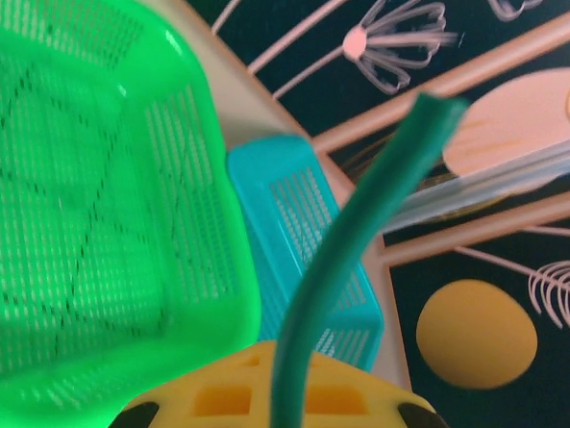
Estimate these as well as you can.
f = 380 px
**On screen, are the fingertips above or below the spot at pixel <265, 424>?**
The fingertips appear above the spot at pixel <265, 424> in the image.

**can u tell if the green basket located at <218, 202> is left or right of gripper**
Easy: left.

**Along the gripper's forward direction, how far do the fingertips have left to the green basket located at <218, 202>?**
30.6 centimetres ahead.

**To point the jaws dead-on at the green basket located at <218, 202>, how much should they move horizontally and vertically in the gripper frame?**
The gripper should go 6.1 centimetres left and 9.0 centimetres down.

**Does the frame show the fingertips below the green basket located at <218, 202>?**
Yes.

